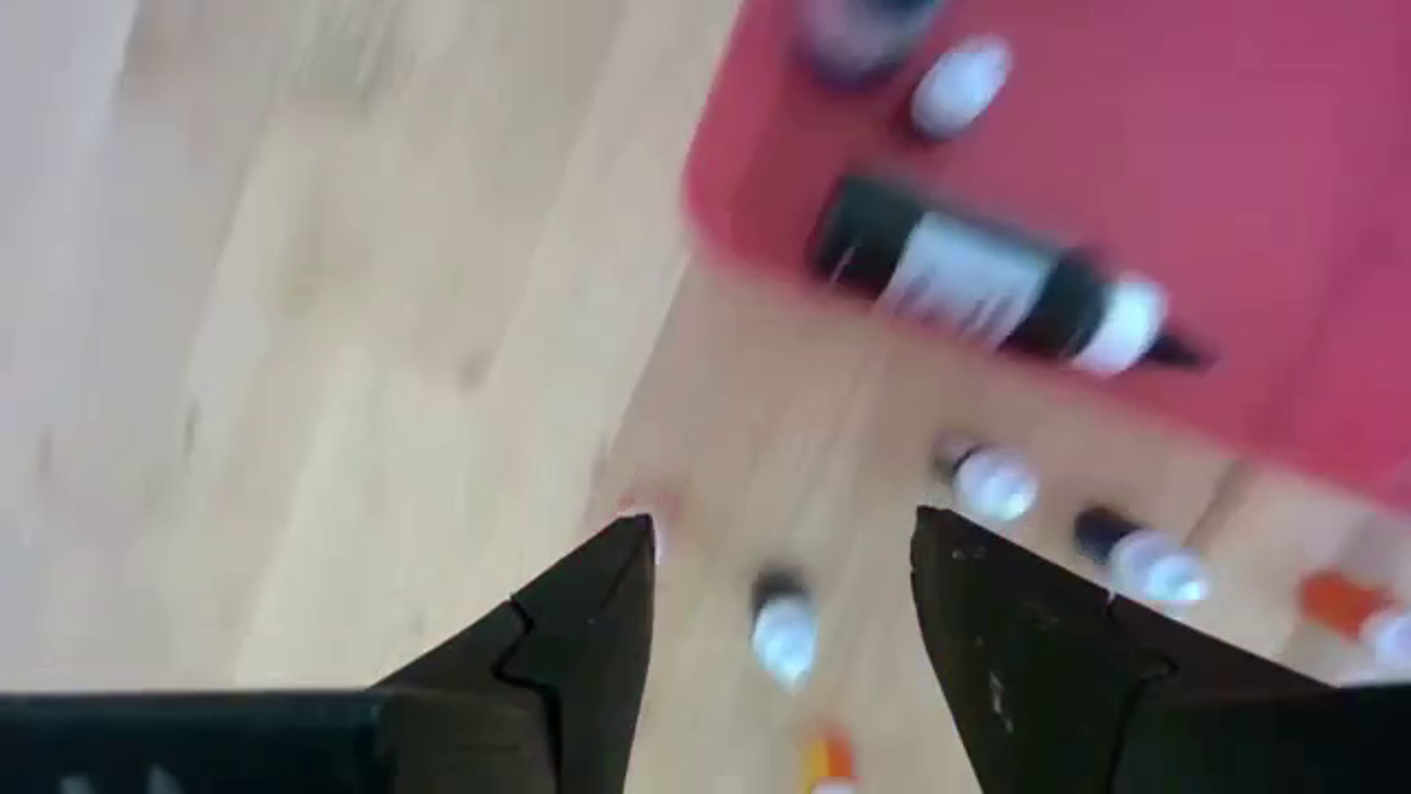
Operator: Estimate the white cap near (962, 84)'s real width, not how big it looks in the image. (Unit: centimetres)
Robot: about 1.8 cm
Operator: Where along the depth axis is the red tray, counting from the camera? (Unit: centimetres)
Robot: about 21.7 cm
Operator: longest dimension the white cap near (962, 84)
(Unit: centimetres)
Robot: about 3.7 cm
